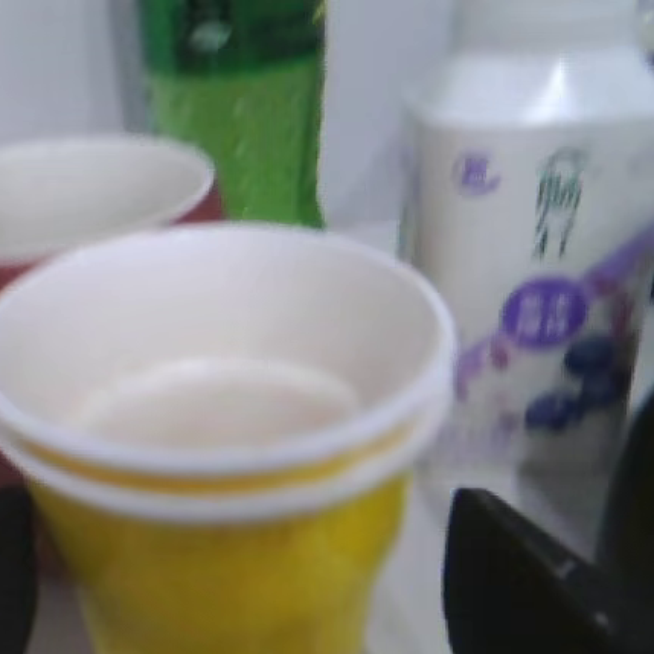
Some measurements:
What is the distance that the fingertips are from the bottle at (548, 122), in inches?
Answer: around 4.3 in
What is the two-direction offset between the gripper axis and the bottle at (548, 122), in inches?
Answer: right 2.6 in and up 2.3 in
